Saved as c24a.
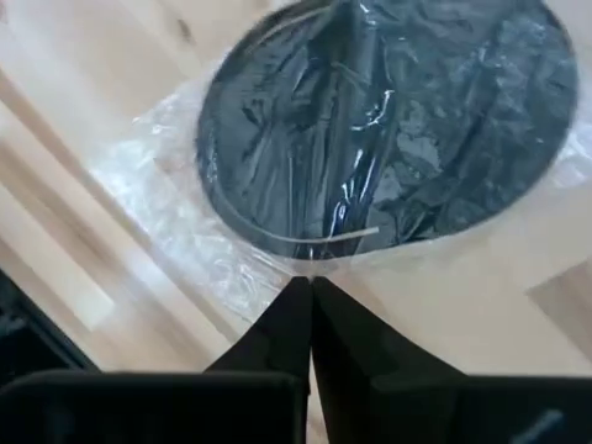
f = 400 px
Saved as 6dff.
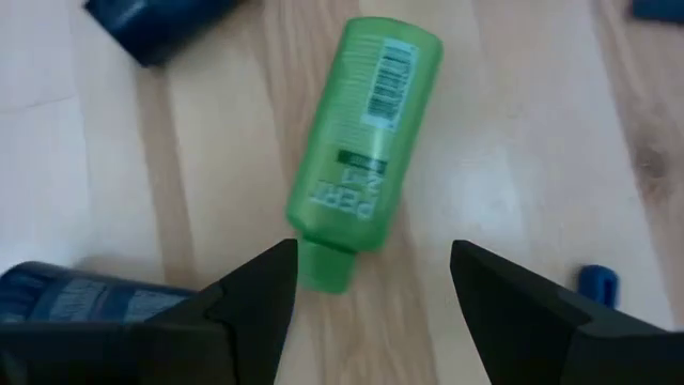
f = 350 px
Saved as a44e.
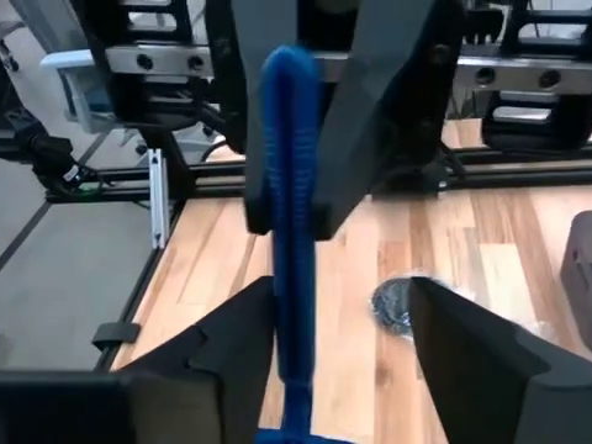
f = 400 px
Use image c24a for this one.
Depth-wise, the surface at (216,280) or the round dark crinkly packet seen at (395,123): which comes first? round dark crinkly packet seen at (395,123)
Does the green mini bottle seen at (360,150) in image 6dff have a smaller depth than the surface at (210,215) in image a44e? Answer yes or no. Yes
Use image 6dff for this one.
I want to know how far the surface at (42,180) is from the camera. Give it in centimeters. 15.6
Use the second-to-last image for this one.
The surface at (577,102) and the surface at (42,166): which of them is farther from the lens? surface at (42,166)
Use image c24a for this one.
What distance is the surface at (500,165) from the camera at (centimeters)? 15.3
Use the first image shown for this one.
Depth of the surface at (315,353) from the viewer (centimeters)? 9.1
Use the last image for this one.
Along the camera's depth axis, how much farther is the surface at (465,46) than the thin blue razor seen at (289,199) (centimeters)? 4.8
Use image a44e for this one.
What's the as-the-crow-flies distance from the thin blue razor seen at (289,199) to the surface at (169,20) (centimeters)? 11.4
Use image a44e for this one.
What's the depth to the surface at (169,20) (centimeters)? 15.6
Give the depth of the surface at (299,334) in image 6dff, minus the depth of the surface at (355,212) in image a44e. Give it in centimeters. -46.6
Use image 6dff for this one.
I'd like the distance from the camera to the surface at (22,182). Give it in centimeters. 15.7
